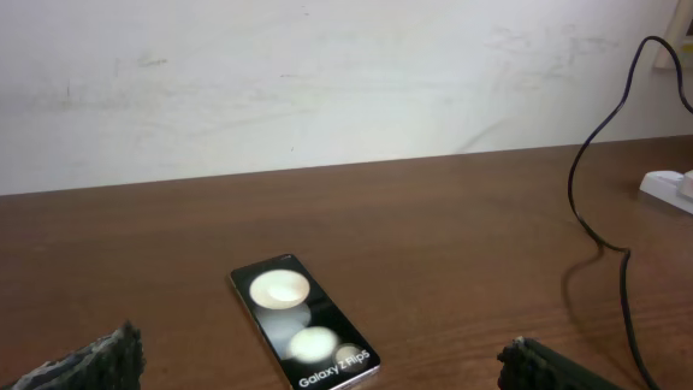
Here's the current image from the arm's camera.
What does the phone measure across? Roughly is fine.
=> ~7 centimeters
Range to the phone? Roughly is fine.
=> ~30 centimeters
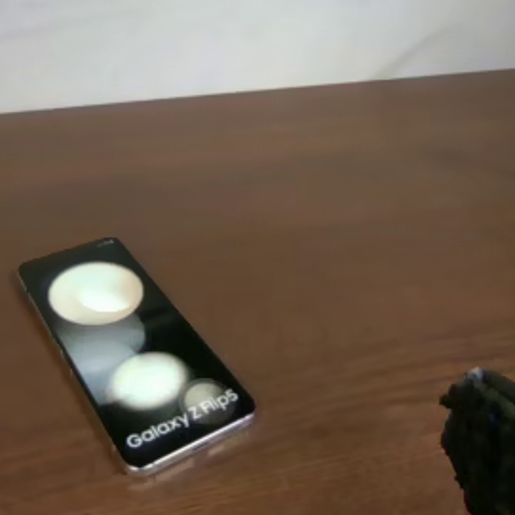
Range to the phone? Roughly is fine.
=> ~30 centimeters
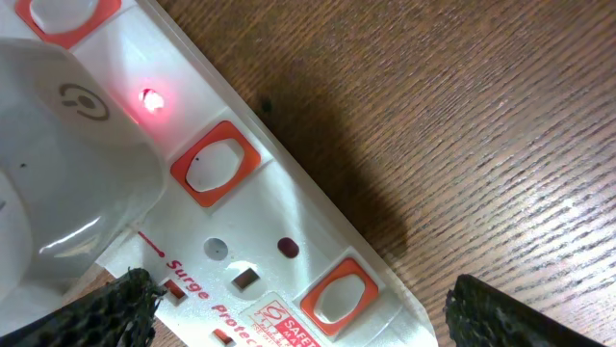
Range to the orange-rimmed switch at [345, 292]? Roughly is fine.
=> ~9 centimeters
